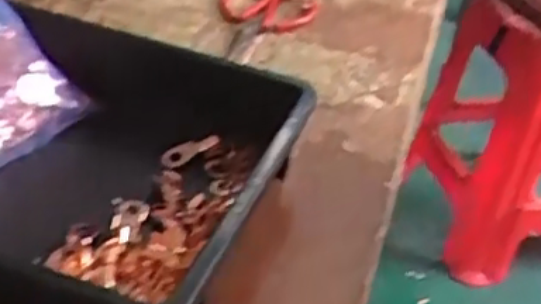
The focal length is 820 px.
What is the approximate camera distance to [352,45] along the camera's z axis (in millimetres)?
724

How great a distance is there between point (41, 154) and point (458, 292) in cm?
97.5

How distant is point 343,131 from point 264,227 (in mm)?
122

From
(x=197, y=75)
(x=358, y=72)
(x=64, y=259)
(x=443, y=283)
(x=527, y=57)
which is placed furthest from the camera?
(x=443, y=283)

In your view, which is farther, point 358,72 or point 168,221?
point 358,72

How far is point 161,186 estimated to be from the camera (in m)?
0.539

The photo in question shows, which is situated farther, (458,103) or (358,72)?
(458,103)

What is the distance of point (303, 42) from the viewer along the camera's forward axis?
717mm

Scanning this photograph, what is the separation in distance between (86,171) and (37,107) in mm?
56

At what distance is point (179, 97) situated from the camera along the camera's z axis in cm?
58.8

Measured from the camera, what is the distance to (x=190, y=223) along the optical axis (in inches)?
20.51

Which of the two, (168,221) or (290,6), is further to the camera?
(290,6)

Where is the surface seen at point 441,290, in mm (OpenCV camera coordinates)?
(288, 234, 1380)

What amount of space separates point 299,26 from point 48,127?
0.852 feet

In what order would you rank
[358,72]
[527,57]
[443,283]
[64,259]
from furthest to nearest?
[443,283] → [527,57] → [358,72] → [64,259]

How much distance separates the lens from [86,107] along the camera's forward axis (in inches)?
23.39

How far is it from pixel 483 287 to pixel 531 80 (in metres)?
0.376

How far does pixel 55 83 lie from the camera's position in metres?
0.581

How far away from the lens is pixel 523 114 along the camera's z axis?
1.254 m

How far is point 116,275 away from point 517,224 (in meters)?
1.010

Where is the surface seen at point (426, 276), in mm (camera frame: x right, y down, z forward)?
(270, 217, 1423)

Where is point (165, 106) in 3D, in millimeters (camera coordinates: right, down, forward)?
(-76, -33, 593)

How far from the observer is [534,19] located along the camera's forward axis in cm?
120.9
